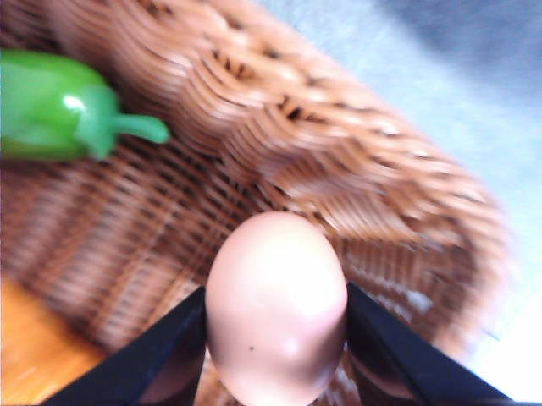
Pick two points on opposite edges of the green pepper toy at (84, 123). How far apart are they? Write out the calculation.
Actual size ≈ 2.6 cm
Opposite edges: (84, 65), (84, 156)
Apparent size = 156 - 65 = 91 px
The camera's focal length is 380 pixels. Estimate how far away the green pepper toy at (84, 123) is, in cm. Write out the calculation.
Distance from the camera = focal length × actual size / apparent size = 380 × 2.6 / 91 = 10.9 cm
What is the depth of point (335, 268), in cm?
9.9
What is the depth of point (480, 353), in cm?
19.7
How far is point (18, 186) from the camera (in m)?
0.139
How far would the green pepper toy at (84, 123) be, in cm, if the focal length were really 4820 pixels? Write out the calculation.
Distance from the camera = focal length × actual size / apparent size = 4820 × 2.6 / 91 = 137.7 cm
